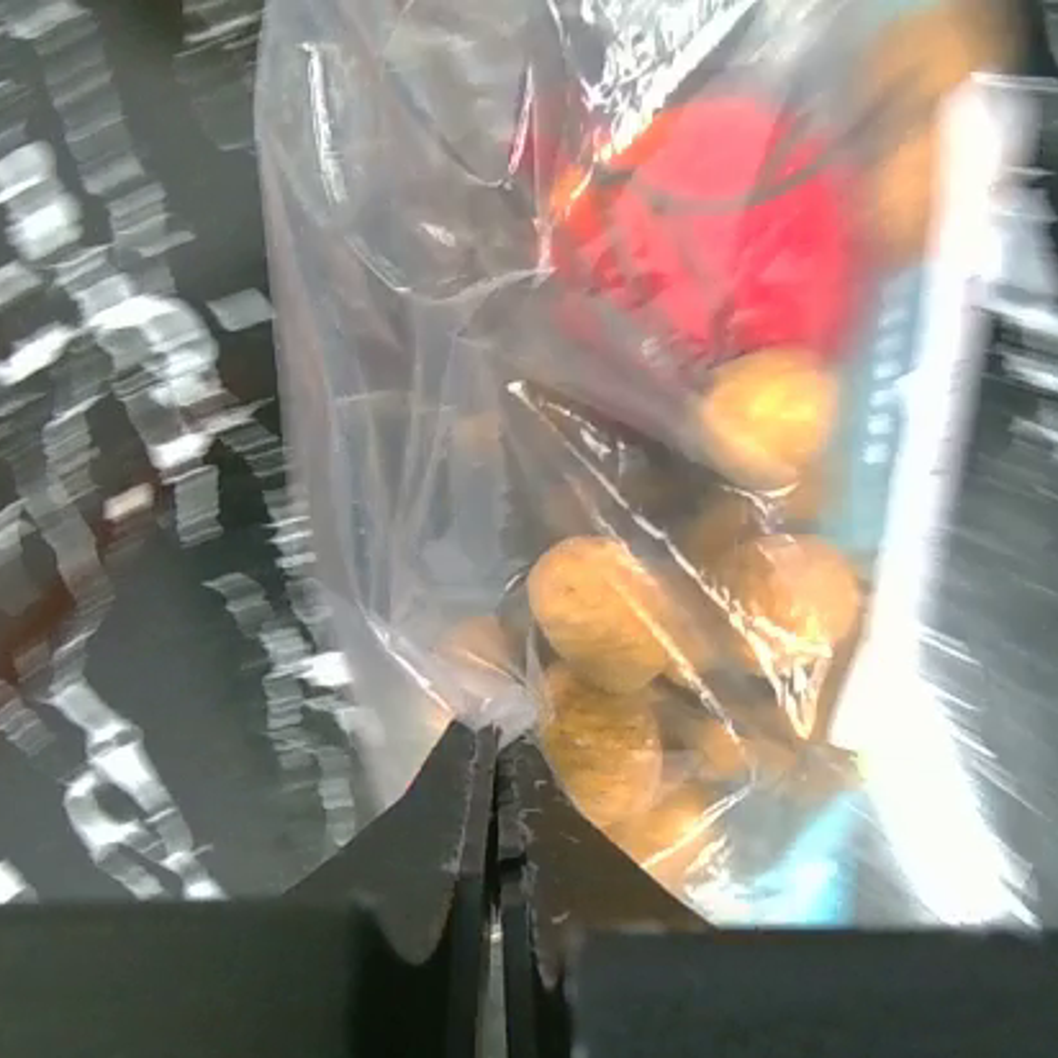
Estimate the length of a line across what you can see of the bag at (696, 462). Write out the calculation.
True span ≈ 15.7 cm
Edge pixels: (294, 462), (946, 462)
Span in the image = 946 − 294 = 652 px
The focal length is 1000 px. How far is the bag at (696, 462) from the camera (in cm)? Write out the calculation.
Depth = focal length × true span ÷ span in the image = 1000 × 15.7 ÷ 652 = 24.1 cm
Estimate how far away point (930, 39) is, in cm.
21.9
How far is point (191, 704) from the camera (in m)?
0.268
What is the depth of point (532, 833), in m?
0.101
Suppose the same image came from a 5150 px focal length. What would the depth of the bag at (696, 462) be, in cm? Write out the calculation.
Depth = focal length × true span ÷ span in the image = 5150 × 15.7 ÷ 652 = 124.0 cm
